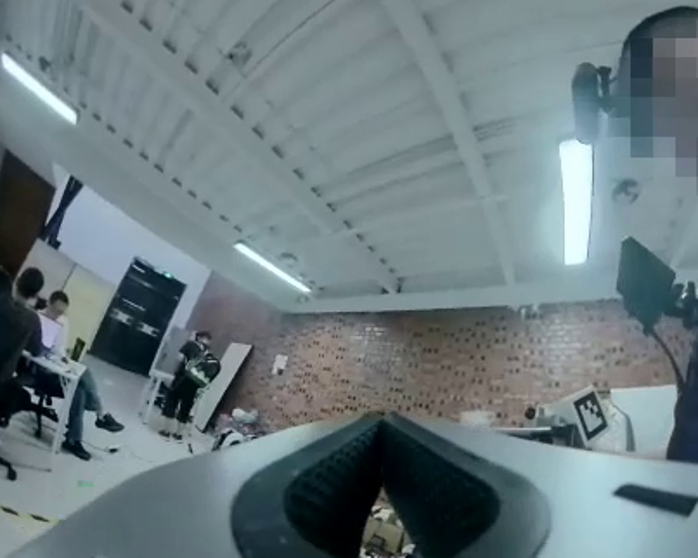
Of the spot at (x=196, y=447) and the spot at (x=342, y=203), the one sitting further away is the spot at (x=196, y=447).
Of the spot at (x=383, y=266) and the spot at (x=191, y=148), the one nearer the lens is the spot at (x=191, y=148).
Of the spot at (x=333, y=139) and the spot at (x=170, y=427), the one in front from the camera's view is the spot at (x=333, y=139).
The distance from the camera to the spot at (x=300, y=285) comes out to 11.7 feet.
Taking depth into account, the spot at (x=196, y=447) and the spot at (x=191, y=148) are 12.4 feet apart.
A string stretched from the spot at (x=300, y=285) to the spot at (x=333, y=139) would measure 6.8 feet.
